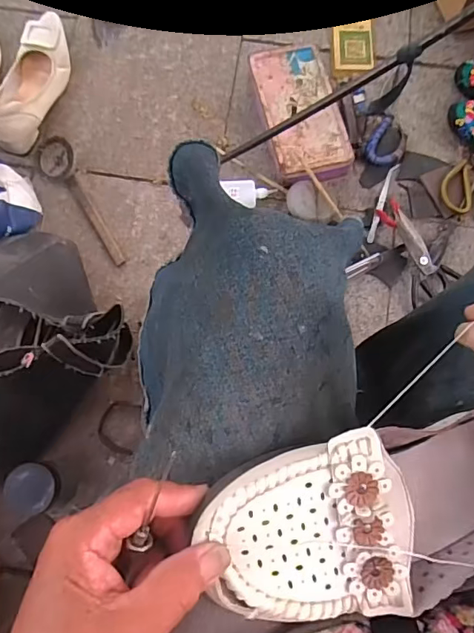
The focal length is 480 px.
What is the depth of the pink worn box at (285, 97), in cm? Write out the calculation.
Edge pixels: (280, 48), (321, 178)
True span across the view ≈ 22.1 cm
Apparent span = sqrt((321 - 280)^2 + (178 - 48)^2) = 136 px
Depth = focal length * true span / apparent span = 480 * 22.1 / 136 = 78.0 cm
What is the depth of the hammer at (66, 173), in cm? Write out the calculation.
Edge pixels: (53, 135), (118, 267)
True span across the view ≈ 22.8 cm
Apparent span = sqrt((118 - 53)^2 + (267 - 135)^2) = 147 px
Depth = focal length * true span / apparent span = 480 * 22.8 / 147 = 74.4 cm
